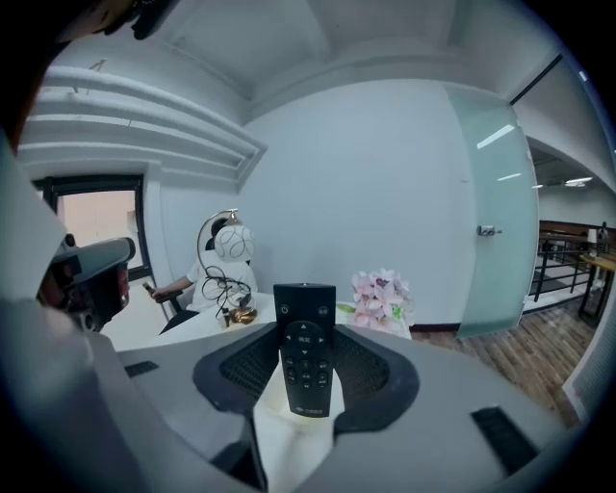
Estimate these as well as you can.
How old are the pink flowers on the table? Can't tell from the photo
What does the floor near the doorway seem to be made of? Wood or wood-look planks
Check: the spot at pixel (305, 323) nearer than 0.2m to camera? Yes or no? Yes.
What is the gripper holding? A black remote control
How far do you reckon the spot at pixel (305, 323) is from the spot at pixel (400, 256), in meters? Approx. 1.224m.
